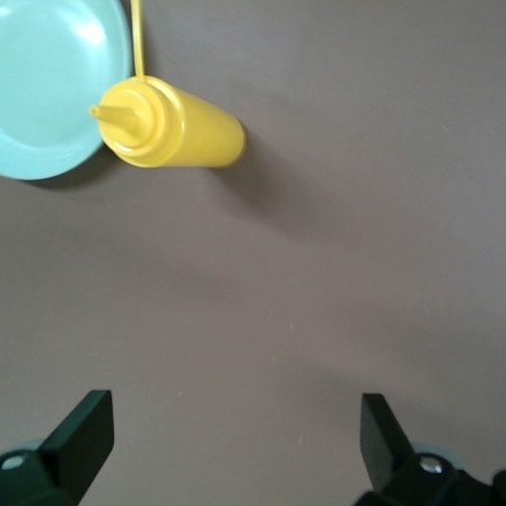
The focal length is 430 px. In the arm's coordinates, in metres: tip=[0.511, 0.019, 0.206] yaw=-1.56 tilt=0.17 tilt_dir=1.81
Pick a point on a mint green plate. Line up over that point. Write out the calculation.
Mint green plate: at (19, 76)
Where the gripper would land: (293, 281)
Error right in the picture: about -0.244 m
Error up in the picture: about 0.180 m
Picture right, in the arm's axes = (cos(yaw), sin(yaw)) = (cos(-1.56), sin(-1.56)) = (0.011, -1.000)
Picture up, in the arm's axes = (-sin(yaw), cos(yaw)) = (1.000, 0.011)
Move = error right * picture right + error up * picture up = -0.244 * (0.011, -1.000) + 0.180 * (1.000, 0.011) = (0.177, 0.246) m
Goal = tip + move = (0.511, 0.019) + (0.177, 0.246) = (0.688, 0.265) m
Length of the move = sqrt(0.177^2 + 0.246^2) = 0.303 m
Lined up to begin with (within 0.02 m)? 0.303 >= 0.02, so no
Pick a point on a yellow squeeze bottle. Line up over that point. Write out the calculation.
Yellow squeeze bottle: at (173, 134)
Where the gripper would land: (293, 281)
Error right in the picture: about -0.048 m
Error up in the picture: about 0.110 m
Picture right, in the arm's axes = (cos(yaw), sin(yaw)) = (cos(-1.56), sin(-1.56)) = (0.011, -1.000)
Picture up, in the arm's axes = (-sin(yaw), cos(yaw)) = (1.000, 0.011)
Move = error right * picture right + error up * picture up = -0.048 * (0.011, -1.000) + 0.110 * (1.000, 0.011) = (0.109, 0.049) m
Goal = tip + move = (0.511, 0.019) + (0.109, 0.049) = (0.620, 0.068) m
Length of the move = sqrt(0.109^2 + 0.049^2) = 0.120 m
Lined up to begin with (within 0.02 m)? 0.120 >= 0.02, so no
